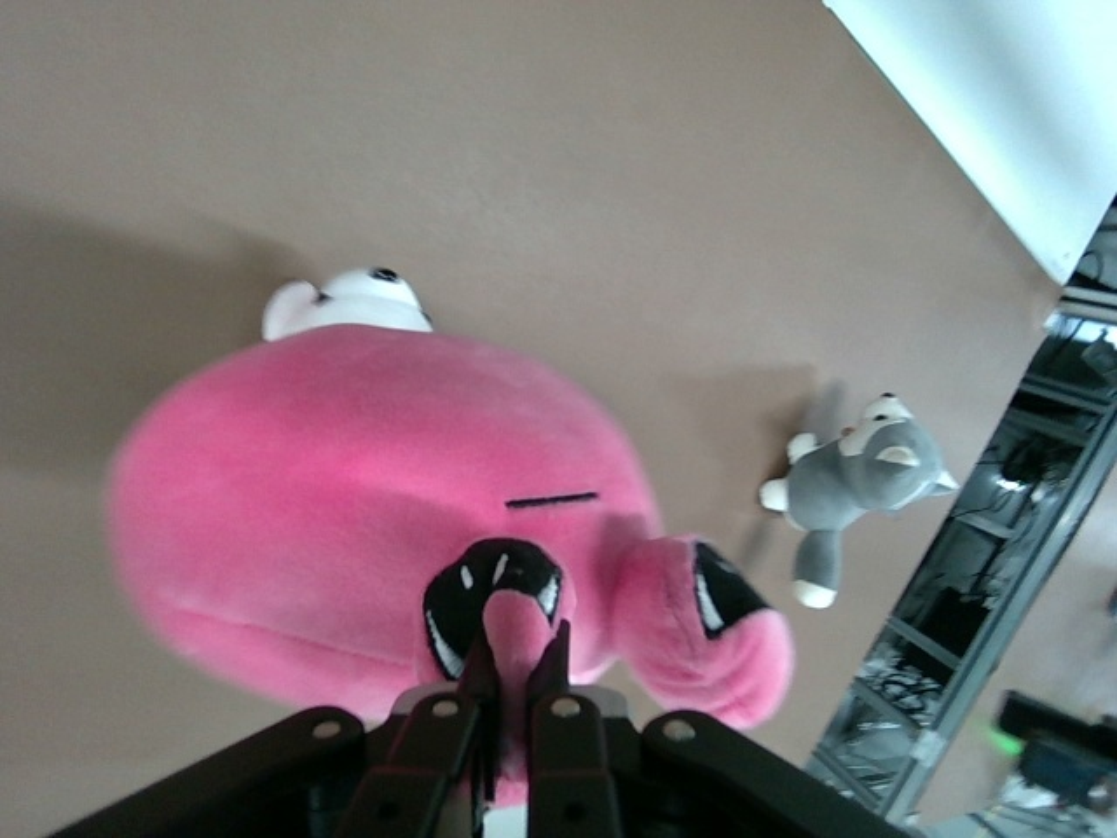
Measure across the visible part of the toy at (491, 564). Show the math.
Actual size ≈ 18.7 cm
Opposite edges: (139, 423), (785, 682)
Size in the image = √((785 − 139)² + (682 − 423)²) = 696 px
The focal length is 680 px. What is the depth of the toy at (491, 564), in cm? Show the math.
Distance from the camera = focal length × actual size / size in the image = 680 × 18.7 / 696 = 18.3 cm
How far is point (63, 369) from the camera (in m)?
0.431
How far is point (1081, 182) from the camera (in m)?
1.006
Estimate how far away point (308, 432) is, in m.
0.186
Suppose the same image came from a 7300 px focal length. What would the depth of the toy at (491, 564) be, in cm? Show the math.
Distance from the camera = focal length × actual size / size in the image = 7300 × 18.7 / 696 = 196.1 cm
